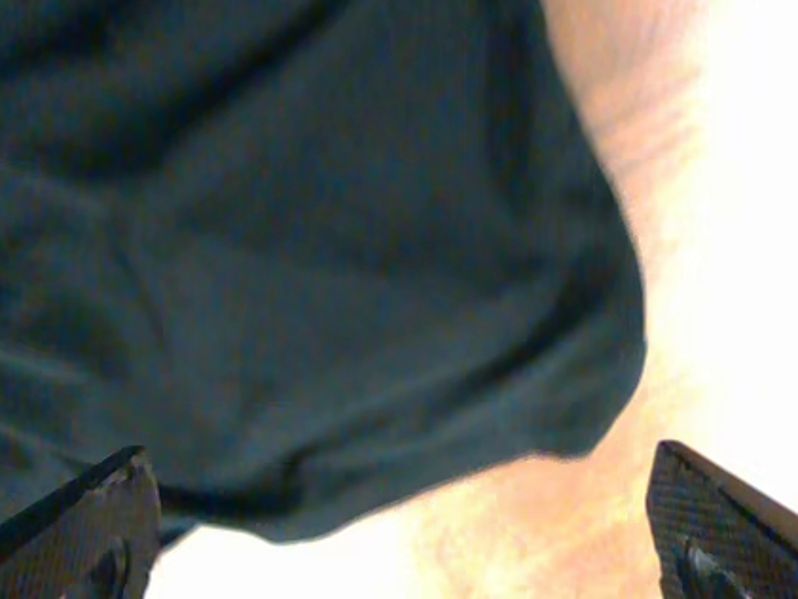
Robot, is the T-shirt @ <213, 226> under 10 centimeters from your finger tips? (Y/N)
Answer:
N.
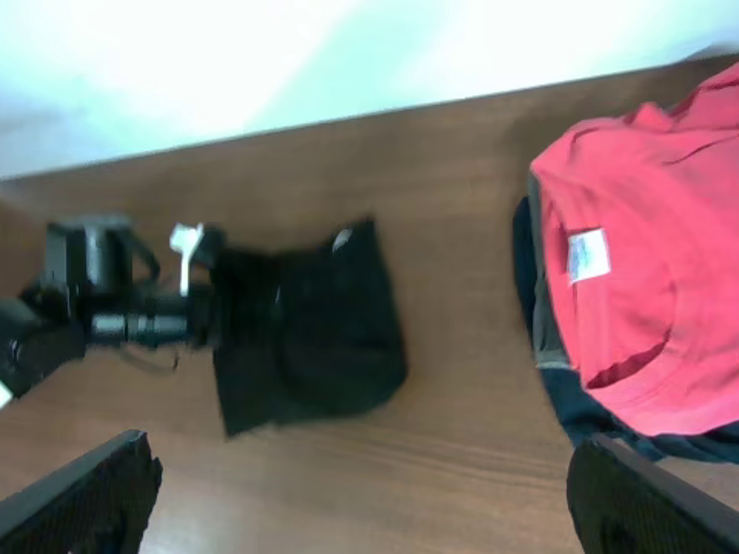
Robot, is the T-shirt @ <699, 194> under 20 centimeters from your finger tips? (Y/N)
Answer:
N.
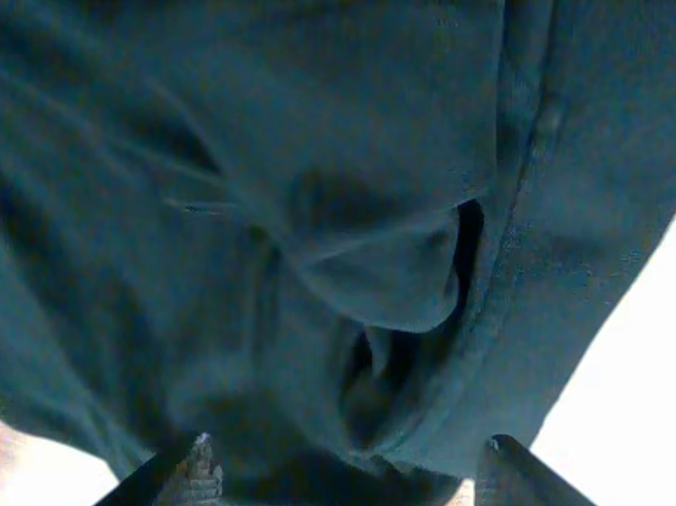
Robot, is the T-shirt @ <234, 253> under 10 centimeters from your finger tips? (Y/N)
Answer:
N.
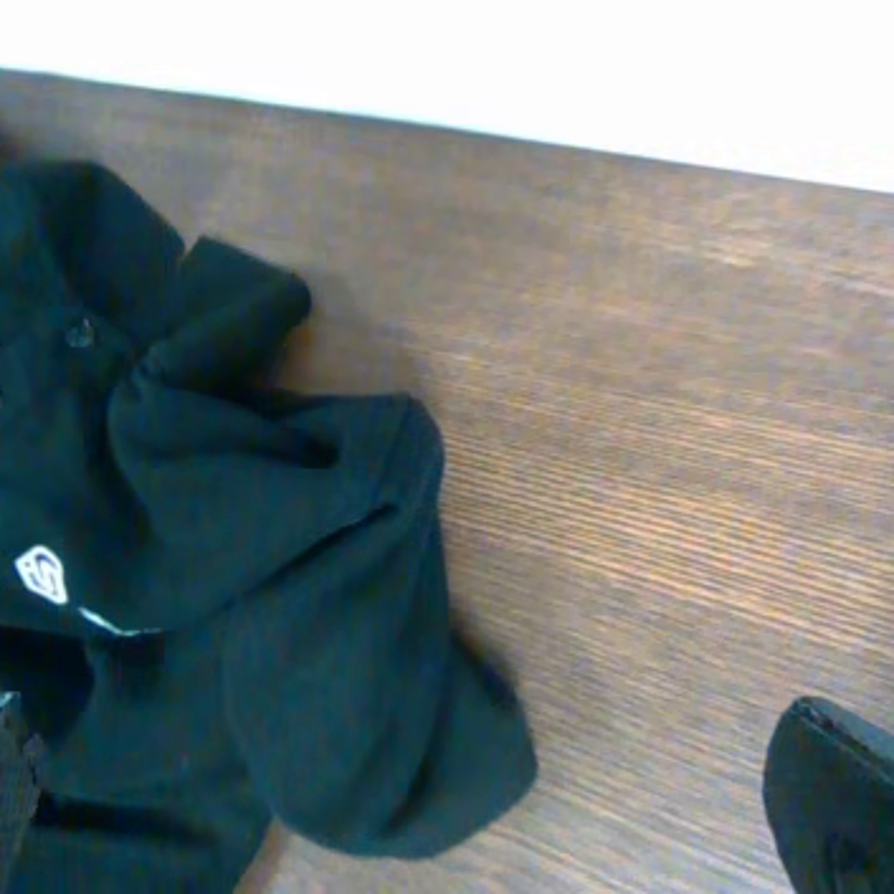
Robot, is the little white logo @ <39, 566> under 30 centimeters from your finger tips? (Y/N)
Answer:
Y.
